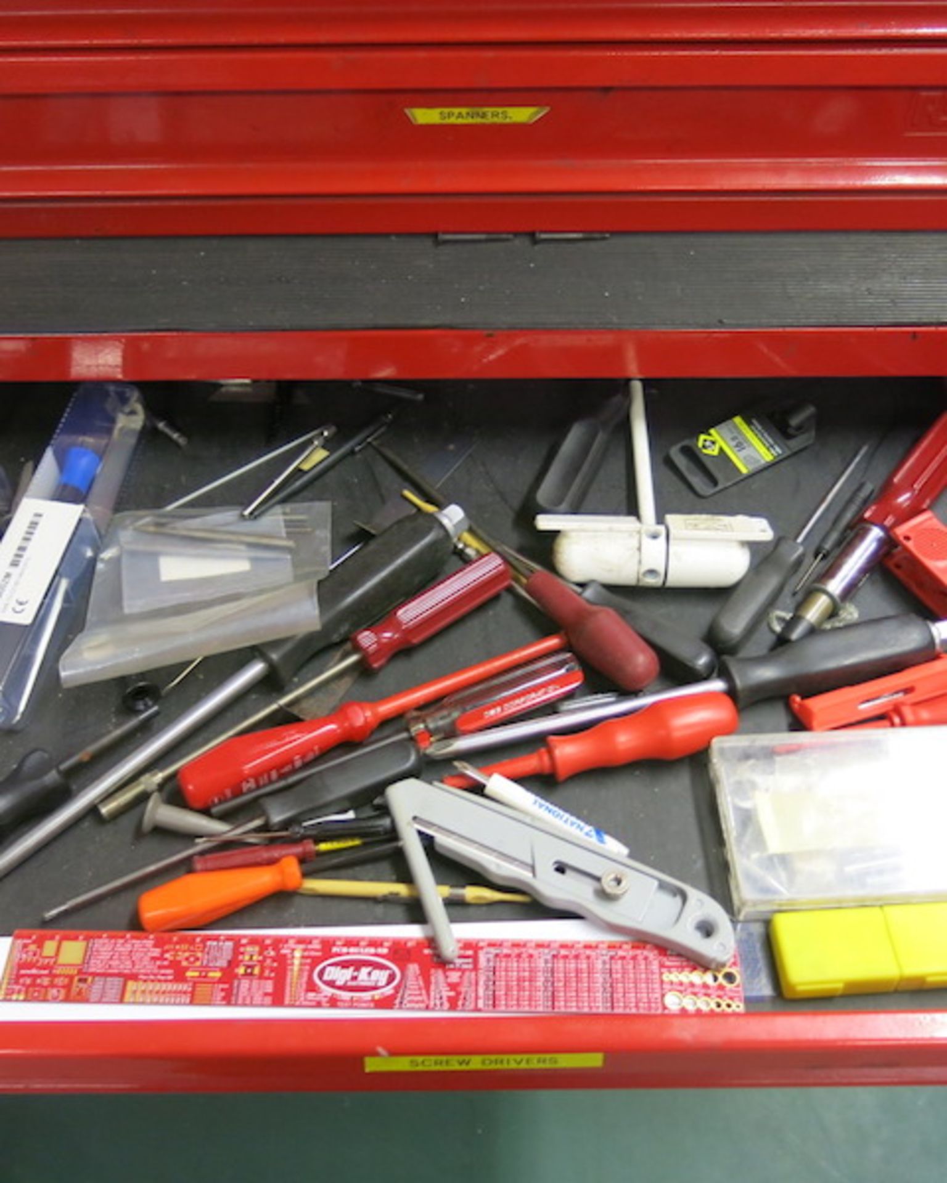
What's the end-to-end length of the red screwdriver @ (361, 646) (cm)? 20.8
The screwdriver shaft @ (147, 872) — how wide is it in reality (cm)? 0.4
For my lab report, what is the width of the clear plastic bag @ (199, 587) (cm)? 6.6
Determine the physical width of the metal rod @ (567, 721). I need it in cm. 0.8
